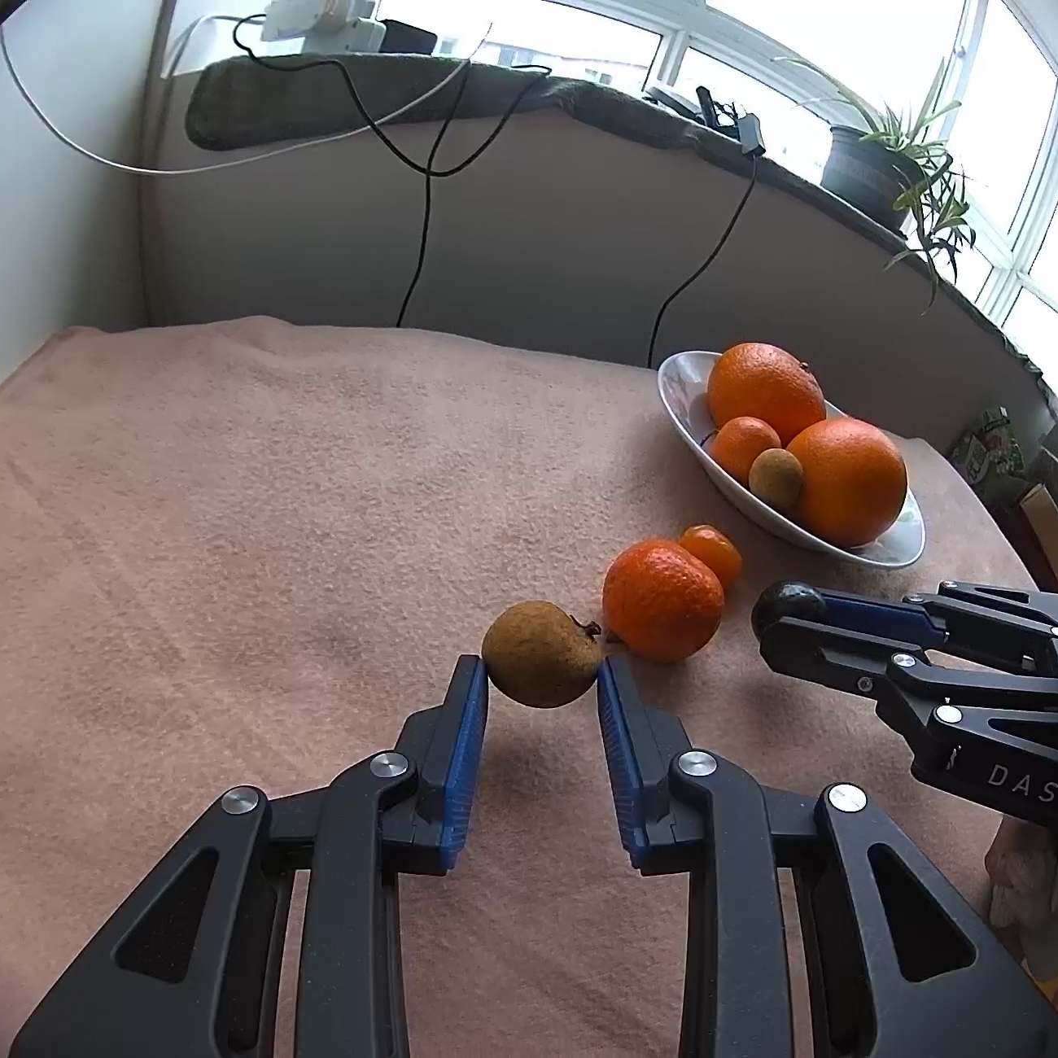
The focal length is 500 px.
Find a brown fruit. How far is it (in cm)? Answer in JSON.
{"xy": [536, 652], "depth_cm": 11.3}
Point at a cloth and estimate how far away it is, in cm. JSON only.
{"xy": [193, 563], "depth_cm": 13.9}
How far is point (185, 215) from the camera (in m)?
0.274
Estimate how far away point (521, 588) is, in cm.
17.0
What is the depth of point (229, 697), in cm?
11.6
